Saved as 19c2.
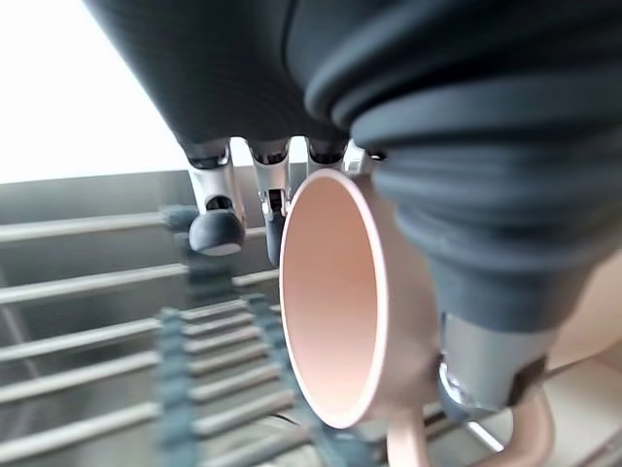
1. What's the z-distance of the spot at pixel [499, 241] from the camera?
About 5.5 centimetres.
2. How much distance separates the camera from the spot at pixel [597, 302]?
About 8.0 centimetres.
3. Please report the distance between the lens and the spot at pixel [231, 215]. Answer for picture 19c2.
About 14.6 centimetres.
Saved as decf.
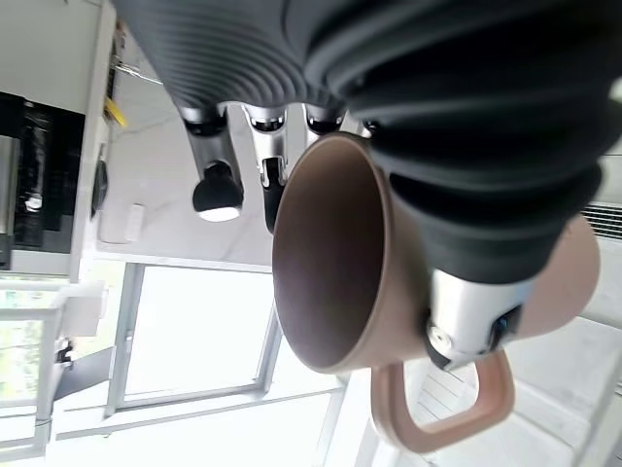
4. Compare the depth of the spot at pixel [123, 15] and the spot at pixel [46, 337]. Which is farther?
The spot at pixel [46, 337].
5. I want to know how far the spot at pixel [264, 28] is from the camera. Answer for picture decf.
About 6.1 centimetres.
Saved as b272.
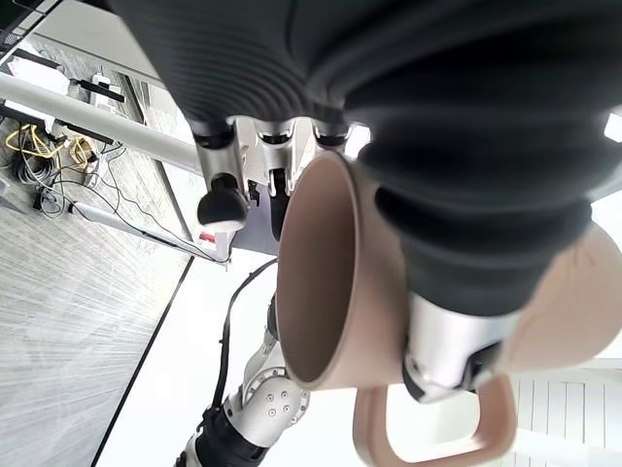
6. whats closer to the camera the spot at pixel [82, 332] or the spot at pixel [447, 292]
The spot at pixel [447, 292].
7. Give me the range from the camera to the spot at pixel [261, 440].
About 24.8 centimetres.
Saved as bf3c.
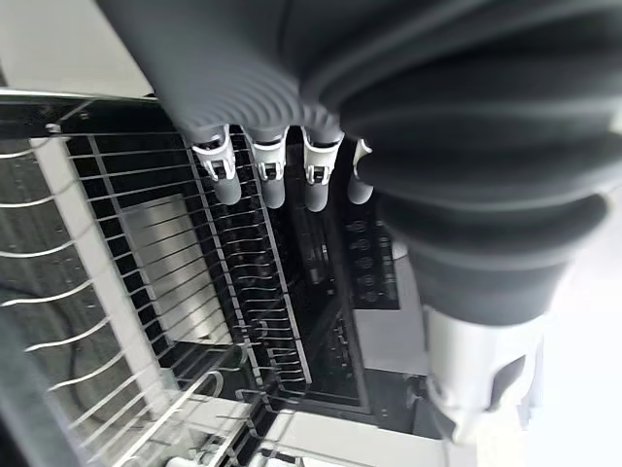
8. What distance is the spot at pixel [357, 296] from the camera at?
About 42.7 centimetres.
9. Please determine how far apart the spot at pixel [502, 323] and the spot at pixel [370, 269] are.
About 29.7 centimetres.
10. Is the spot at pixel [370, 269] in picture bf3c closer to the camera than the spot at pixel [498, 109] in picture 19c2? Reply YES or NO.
NO.
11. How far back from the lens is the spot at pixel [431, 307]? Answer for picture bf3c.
About 11.2 centimetres.
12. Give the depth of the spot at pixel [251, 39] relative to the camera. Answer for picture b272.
About 5.6 centimetres.
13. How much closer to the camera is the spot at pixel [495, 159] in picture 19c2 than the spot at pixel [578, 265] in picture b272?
4.1 centimetres.
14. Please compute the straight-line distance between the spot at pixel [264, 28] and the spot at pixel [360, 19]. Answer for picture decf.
About 2.1 centimetres.
